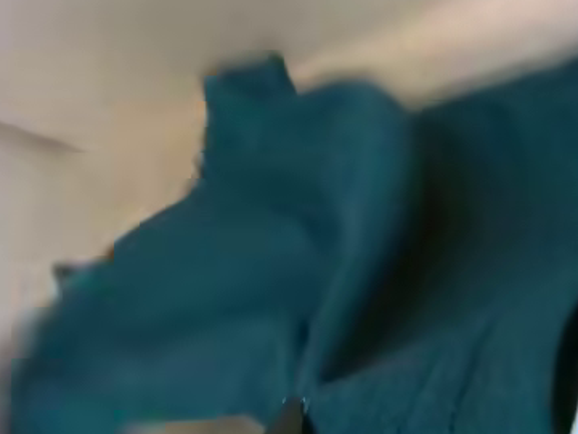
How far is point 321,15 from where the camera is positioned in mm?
585

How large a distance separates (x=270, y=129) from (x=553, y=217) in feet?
1.15

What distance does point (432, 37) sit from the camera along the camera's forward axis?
52.8 cm

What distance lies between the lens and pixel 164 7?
23.71 inches

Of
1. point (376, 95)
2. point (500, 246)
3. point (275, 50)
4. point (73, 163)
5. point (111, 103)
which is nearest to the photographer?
point (500, 246)

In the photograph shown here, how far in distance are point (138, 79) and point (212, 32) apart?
0.17 m

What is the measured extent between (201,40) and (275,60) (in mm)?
94

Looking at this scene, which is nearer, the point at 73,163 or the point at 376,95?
the point at 376,95

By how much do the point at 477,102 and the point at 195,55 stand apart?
0.38 metres

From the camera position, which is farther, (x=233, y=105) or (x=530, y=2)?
(x=233, y=105)

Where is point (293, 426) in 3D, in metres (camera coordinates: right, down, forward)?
(0.001, 0.031, 0.077)

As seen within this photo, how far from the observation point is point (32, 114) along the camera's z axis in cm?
91.0

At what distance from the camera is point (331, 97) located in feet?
1.92

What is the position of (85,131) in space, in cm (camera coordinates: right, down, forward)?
(-36.1, -15.3, 95.2)

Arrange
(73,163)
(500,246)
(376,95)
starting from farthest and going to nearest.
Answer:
1. (73,163)
2. (376,95)
3. (500,246)

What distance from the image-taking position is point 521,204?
0.40 meters

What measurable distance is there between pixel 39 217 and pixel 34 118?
22.8cm

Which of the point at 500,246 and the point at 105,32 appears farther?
the point at 105,32

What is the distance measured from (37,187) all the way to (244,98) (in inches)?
23.74

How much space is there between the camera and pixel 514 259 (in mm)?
380

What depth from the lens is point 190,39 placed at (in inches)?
25.86

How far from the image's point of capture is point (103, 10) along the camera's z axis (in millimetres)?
622

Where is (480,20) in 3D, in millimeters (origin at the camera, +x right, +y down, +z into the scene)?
(185, -189, 495)
